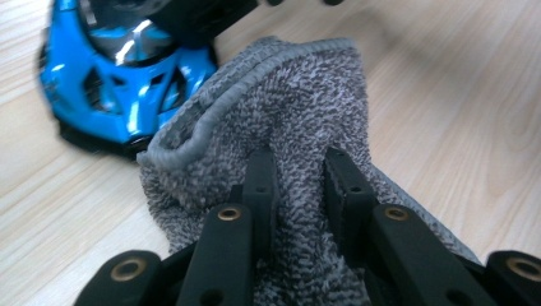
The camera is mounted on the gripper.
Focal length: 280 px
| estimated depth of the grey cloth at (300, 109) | 9 cm. |
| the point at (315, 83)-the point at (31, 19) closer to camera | The point at (315, 83). |
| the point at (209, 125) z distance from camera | 8 cm. |
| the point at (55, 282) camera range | 10 cm. |
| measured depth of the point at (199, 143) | 8 cm. |
